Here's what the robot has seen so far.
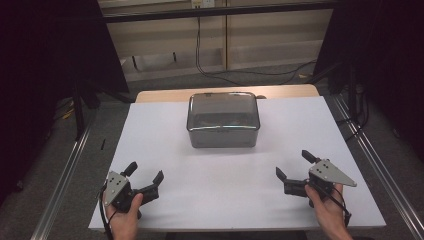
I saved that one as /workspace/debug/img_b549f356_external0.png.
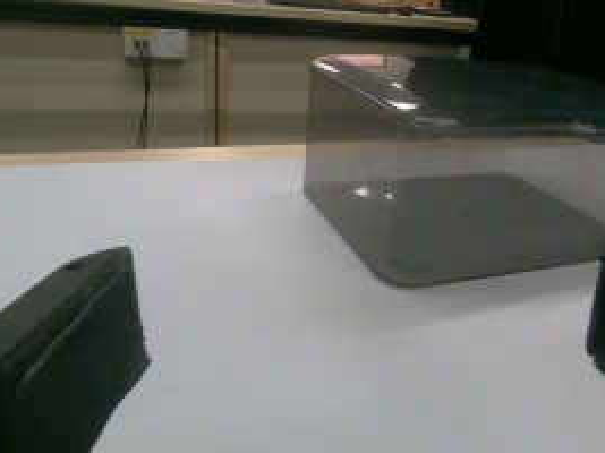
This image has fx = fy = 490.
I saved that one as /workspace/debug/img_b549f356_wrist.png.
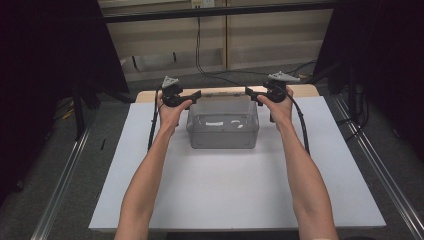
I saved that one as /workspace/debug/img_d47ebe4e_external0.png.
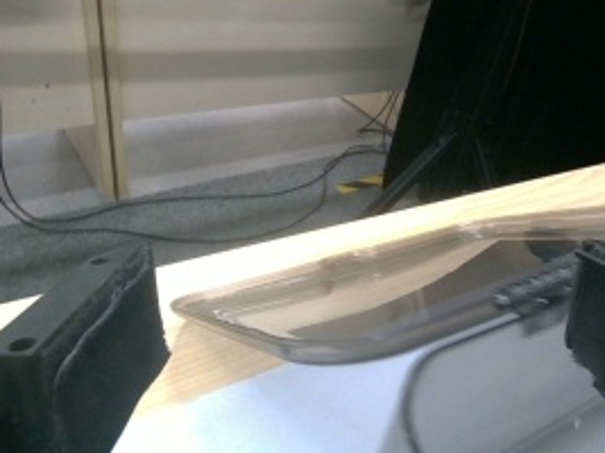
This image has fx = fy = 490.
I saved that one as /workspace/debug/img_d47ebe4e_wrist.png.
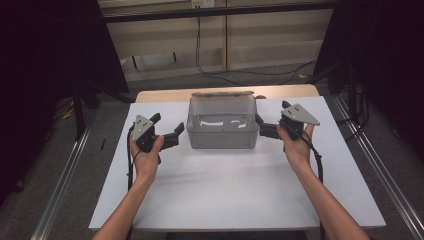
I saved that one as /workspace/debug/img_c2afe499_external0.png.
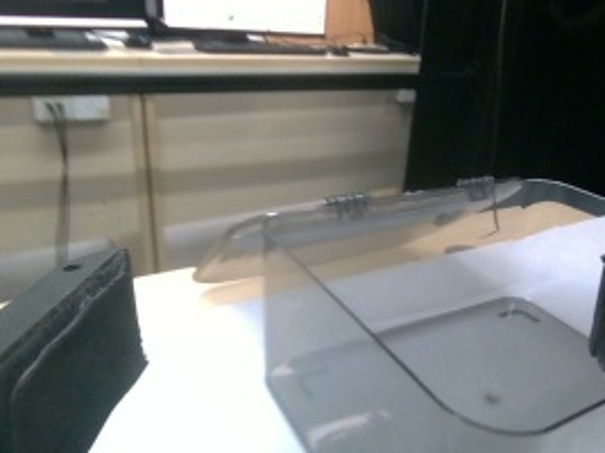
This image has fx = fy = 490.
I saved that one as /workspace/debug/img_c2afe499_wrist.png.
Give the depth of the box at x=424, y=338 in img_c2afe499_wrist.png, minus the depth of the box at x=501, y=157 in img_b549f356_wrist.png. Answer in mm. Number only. 69
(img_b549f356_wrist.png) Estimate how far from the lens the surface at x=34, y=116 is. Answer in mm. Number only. 1348
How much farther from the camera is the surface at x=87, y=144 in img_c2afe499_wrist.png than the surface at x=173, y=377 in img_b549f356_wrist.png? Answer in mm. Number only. 1072
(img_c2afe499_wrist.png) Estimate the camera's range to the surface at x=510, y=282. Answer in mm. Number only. 385
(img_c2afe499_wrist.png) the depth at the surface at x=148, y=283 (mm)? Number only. 421
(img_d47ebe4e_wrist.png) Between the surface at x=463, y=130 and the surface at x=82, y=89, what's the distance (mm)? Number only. 988
